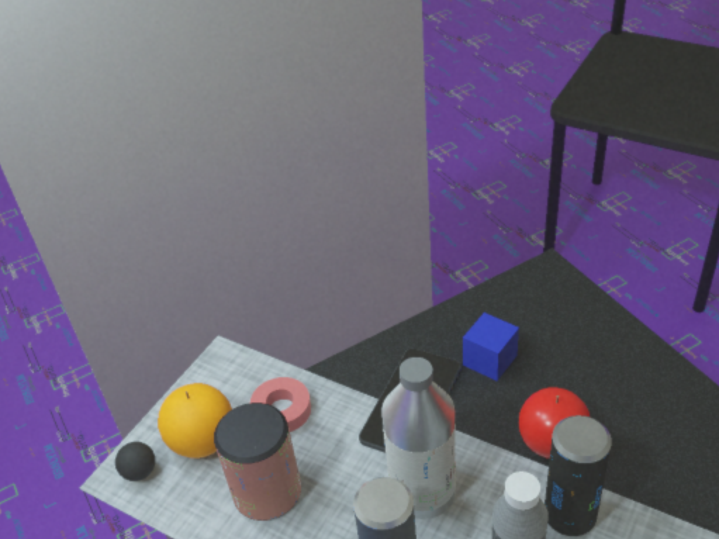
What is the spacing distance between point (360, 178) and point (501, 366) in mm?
479

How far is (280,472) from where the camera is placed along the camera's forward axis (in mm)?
860

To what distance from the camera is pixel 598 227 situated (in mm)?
2312

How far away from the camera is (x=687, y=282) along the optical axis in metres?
2.133

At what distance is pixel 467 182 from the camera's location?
8.216 ft

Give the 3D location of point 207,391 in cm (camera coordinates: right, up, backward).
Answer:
(-16.5, -13.3, -94.7)

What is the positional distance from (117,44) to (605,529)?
779 mm

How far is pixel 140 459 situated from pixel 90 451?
105.4cm

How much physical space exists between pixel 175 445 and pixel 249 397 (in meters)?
0.124

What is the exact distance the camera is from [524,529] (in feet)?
2.467

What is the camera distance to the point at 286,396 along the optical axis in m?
1.016

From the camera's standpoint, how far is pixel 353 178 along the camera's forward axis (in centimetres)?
137.1

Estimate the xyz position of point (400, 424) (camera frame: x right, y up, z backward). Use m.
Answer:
(0.038, -0.143, -0.801)

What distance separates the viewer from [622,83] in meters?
1.971
